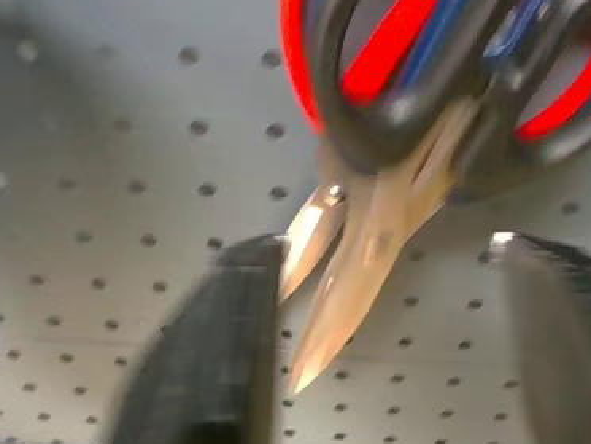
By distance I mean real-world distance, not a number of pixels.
Next, the distance between the spot at [19, 416] and the spot at [444, 255]. Tell me briefly. Around 23.8 centimeters, point to point.
I need to know: is the spot at [483, 290] over 34 centimeters from the camera? No.
Could you check which is nearer to the camera, the spot at [444, 255] or the spot at [19, 416]? Tell me briefly. The spot at [444, 255], by the look of it.
Which is further into the scene, the spot at [170, 209] or the spot at [70, 325]? Answer in a sentence. I'd go with the spot at [70, 325].
Estimate the distance from the camera to the spot at [54, 398]. Tell me briefly. Estimated at 31.9 centimeters.
Give me the depth of the spot at [296, 366]. Tell me briefly. 25.5 centimeters or so.
